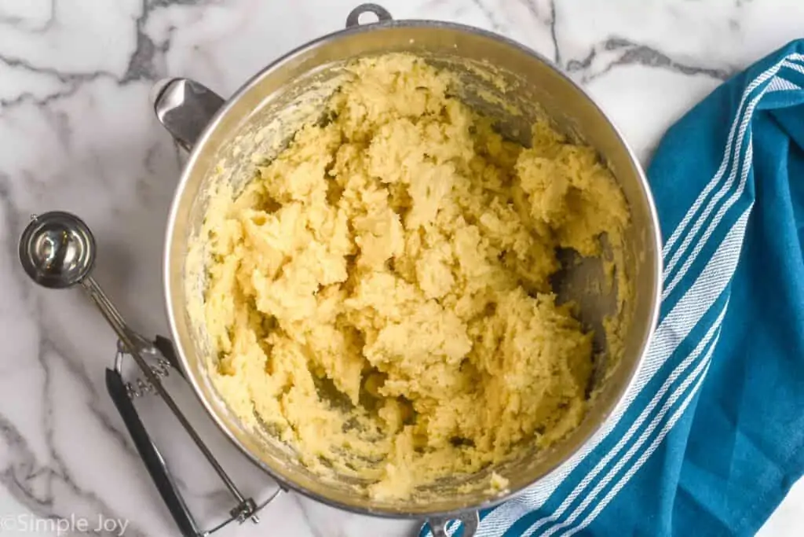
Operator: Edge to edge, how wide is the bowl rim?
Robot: 215 millimeters
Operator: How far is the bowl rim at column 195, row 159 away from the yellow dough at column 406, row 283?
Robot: 120 millimeters
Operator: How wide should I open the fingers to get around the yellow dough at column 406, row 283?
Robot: 183 millimeters
